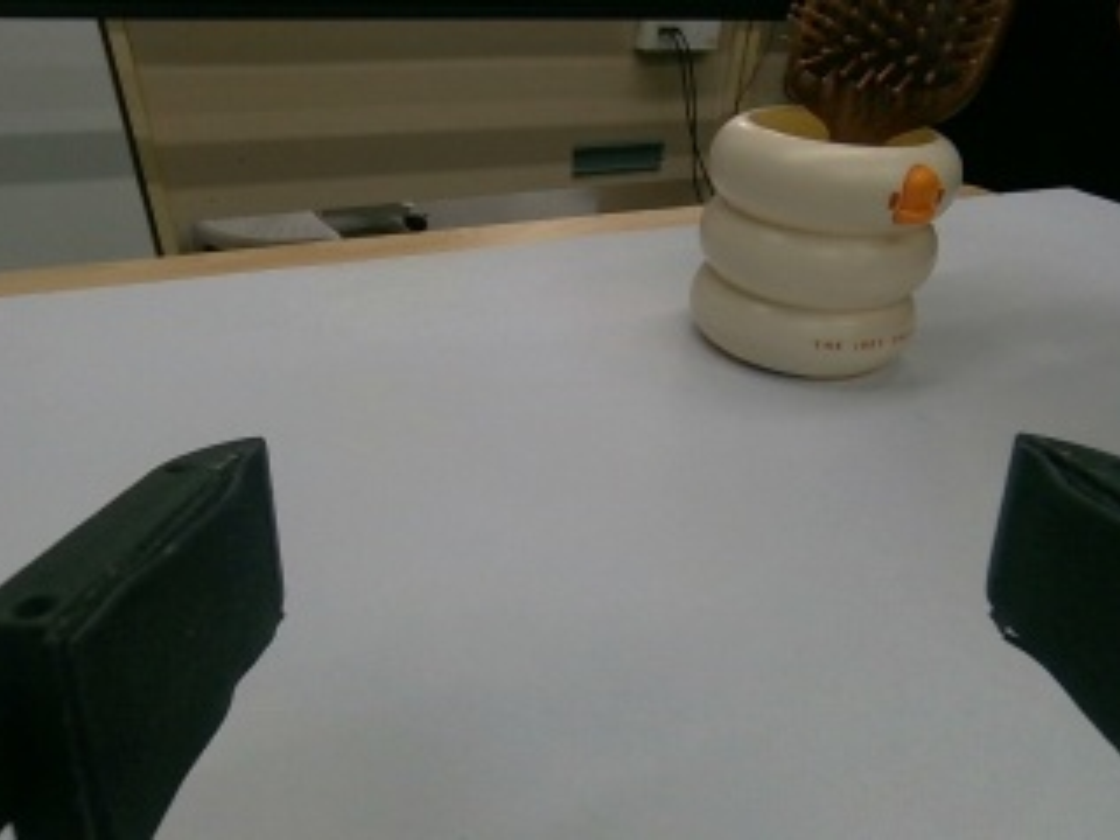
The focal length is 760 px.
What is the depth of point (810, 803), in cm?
16.7
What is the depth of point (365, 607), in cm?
21.1
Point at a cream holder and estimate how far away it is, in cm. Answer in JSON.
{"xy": [813, 229], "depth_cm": 29.7}
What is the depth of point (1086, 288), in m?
0.438
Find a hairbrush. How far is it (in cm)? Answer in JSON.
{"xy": [890, 57], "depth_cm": 30.0}
